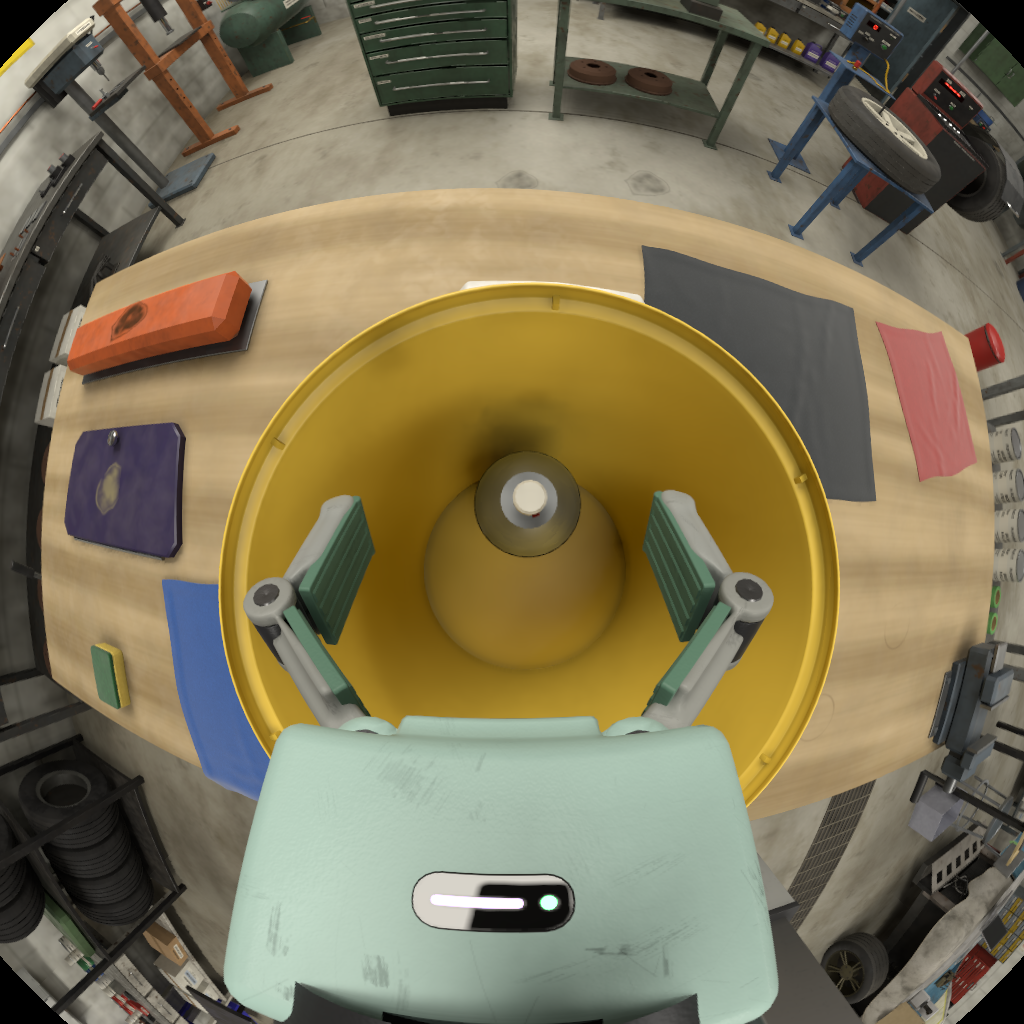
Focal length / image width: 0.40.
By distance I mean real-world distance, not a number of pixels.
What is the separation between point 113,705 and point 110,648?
92mm

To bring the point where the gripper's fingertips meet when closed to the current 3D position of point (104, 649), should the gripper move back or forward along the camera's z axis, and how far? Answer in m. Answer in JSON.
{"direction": "forward", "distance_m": 0.243}

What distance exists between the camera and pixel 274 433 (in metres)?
0.153

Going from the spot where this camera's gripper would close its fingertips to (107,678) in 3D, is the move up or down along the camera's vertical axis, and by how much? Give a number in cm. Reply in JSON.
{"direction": "down", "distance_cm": 25.3}

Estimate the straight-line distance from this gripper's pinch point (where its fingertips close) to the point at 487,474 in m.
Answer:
0.116

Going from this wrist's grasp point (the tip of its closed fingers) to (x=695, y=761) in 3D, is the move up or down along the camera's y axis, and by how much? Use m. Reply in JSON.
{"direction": "down", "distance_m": 0.032}

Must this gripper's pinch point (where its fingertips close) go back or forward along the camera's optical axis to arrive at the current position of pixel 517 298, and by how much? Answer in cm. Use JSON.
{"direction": "forward", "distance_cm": 2.3}

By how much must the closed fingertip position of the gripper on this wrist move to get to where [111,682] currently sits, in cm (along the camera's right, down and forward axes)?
(-61.0, 25.7, 23.1)

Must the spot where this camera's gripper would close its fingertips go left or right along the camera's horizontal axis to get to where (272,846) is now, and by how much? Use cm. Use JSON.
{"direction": "left", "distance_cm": 3.0}

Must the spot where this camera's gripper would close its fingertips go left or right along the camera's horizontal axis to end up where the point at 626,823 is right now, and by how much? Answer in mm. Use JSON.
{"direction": "right", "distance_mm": 16}

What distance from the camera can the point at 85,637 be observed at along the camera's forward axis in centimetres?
40.4

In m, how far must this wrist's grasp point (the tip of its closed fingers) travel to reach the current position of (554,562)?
0.272

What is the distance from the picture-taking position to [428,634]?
14.19 inches

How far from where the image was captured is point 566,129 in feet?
4.645

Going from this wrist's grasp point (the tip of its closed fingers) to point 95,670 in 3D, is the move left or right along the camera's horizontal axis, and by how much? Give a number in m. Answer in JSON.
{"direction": "left", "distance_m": 0.660}

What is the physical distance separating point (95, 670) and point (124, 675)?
0.206 ft

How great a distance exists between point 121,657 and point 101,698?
9.9cm

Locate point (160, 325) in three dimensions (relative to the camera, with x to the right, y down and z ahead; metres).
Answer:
(-0.471, -0.250, 0.362)

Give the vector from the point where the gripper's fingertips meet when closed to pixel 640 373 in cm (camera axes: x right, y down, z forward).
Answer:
(6.6, -7.2, 5.2)

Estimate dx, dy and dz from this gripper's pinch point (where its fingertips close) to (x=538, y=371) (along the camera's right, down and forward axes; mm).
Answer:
(16, -80, 77)
